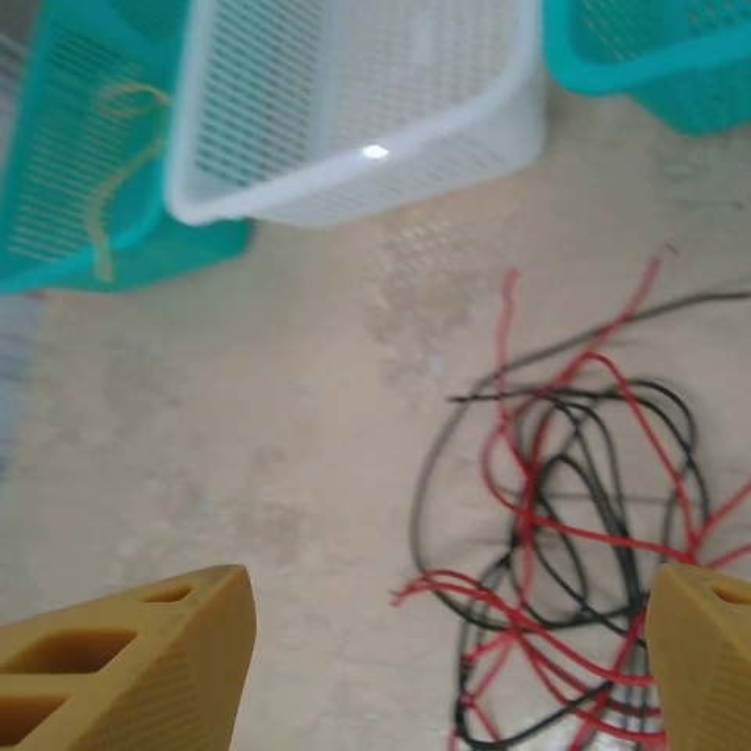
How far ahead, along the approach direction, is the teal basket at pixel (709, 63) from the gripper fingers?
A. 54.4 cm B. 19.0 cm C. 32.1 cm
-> B. 19.0 cm
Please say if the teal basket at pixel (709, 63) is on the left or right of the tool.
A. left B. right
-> B. right
